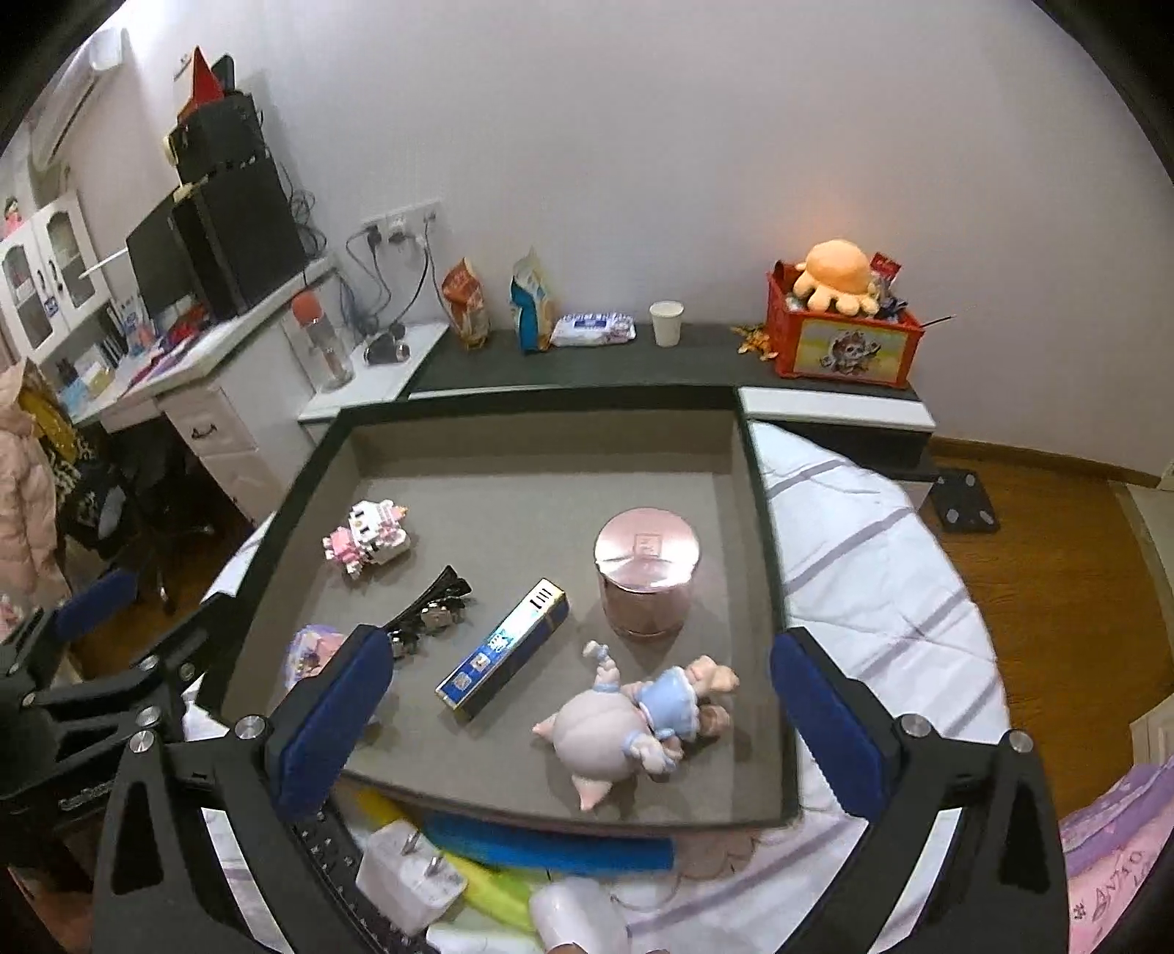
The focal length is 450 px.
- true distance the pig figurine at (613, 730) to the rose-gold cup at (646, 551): 77 mm.
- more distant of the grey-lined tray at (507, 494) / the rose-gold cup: The grey-lined tray.
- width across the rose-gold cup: 40 mm.
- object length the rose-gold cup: 63 mm.
